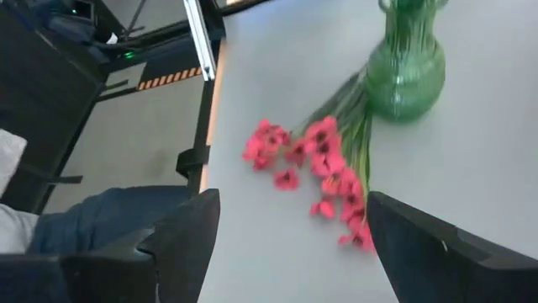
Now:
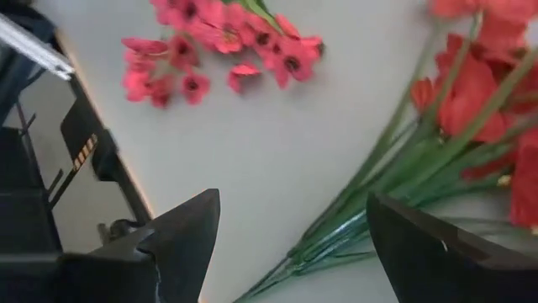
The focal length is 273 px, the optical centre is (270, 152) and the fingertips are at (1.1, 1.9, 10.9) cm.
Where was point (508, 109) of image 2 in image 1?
out of view
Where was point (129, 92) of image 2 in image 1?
[245, 150]
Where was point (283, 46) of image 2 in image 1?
[360, 223]
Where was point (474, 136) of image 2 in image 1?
out of view
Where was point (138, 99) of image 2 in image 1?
[247, 158]
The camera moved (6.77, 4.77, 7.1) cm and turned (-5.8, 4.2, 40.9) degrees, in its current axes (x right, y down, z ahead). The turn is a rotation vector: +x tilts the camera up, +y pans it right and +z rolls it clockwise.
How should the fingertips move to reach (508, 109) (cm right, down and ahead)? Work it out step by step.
Same point in image 1: out of view, so can't triangulate
Depth by eye ≈ 11.4 cm
Right of the camera ≈ 10.1 cm
Down from the camera ≈ -1.8 cm
From the fingertips = (right, down, depth) - fingertips = (10.1, -1.8, 11.4) - (1.1, 1.9, 10.9) = (9.0, -3.7, 0.5) cm
Between the fingers? no
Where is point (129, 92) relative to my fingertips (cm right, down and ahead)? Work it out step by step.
Same point in image 1: (245, 150)
Lens distortion: small
With the camera's turn undone = (245, 150) rotated by (5.8, -4.2, -40.9) degrees = (222, 148)
Shift in x = 222 - 129 = 93 px
Pixels from centre = 222 - 270 = -48 px
Depth = (focal length × move right - pixels from centre × move ahead) / shift = (273 × 6.77 - (-48) × 7.1) / 93 = (1848.21 - (-340.8)) / 93 = 2189.01 / 93 = 23.5 cm
Right of the camera ≈ -12.3 cm
Down from the camera ≈ -5.3 cm
From the fingertips = (right, down, depth) - fingertips = (-12.3, -5.3, 23.5) - (1.1, 1.9, 10.9) = (-13.4, -7.2, 12.6) cm
Between the fingers? no
